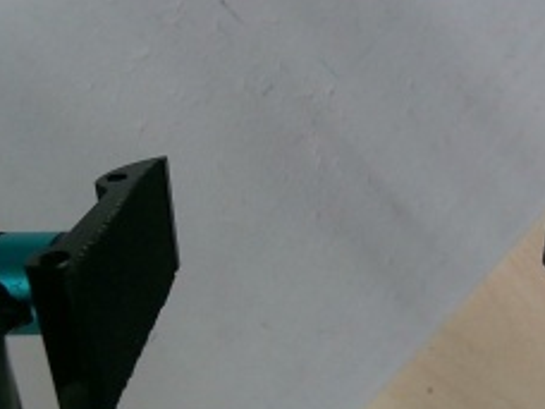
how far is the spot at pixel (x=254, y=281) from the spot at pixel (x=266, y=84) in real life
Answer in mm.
94
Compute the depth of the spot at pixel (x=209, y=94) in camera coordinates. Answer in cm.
24.5
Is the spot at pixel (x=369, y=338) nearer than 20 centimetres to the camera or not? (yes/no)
no
